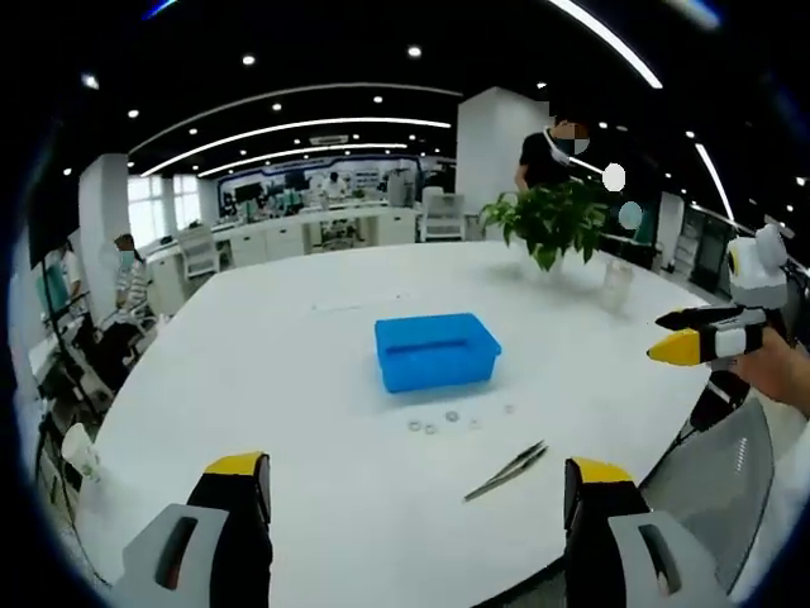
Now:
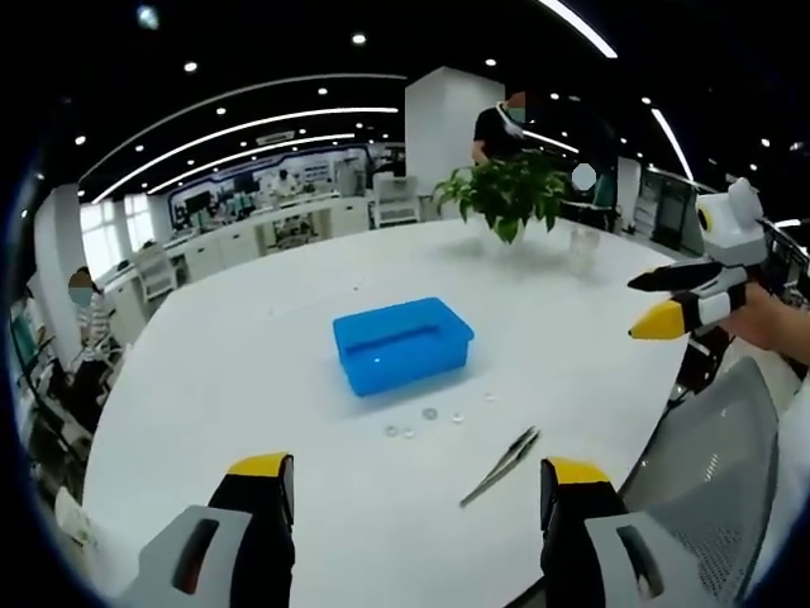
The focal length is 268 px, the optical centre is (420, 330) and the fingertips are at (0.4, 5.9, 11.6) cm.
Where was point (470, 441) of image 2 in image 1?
[483, 445]
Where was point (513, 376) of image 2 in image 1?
[532, 394]
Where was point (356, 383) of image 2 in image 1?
[390, 380]
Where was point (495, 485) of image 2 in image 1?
[498, 488]
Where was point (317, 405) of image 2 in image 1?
[348, 397]
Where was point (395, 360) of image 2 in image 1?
[428, 365]
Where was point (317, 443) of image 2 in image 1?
[340, 433]
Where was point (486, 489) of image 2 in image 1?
[489, 489]
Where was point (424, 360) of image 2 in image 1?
[454, 368]
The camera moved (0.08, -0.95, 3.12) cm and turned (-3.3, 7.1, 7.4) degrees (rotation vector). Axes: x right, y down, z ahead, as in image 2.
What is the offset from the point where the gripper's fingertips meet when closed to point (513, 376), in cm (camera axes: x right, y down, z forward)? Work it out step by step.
Same point in image 1: (532, 394)
Lens distortion: too large to triangulate
Depth ~ 34.1 cm
Right of the camera ~ 12.5 cm
Down from the camera ~ 6.2 cm
From the fingertips = (right, down, depth) - fingertips = (12.5, 6.2, 34.1) - (0.4, 5.9, 11.6) = (12.1, 0.3, 22.5) cm
Between the fingers? no
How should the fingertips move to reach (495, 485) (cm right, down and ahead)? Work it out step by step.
Same point in image 1: (498, 488)
Lens distortion: large, but it mostly cancels out here
Without the rotation = (498, 488) rotated by (3.3, -7.1, -7.4) degrees = (479, 455)
Shift in y = 455 - 485 = -30 px
Pixels from centre = 455 - 330 = 125 px
Depth = (focal length * move down - pixels from centre * move ahead) / shift = (268 * (-0.95) - 125 * 3.12) / (-30) = (-254.6 - 390) / (-30) = -644.6 / (-30) = 21.5 cm
Right of the camera ~ 7.1 cm
Down from the camera ~ 14.6 cm
From the fingertips = (right, down, depth) - fingertips = (7.1, 14.6, 21.5) - (0.4, 5.9, 11.6) = (6.7, 8.7, 9.9) cm
Between the fingers? no
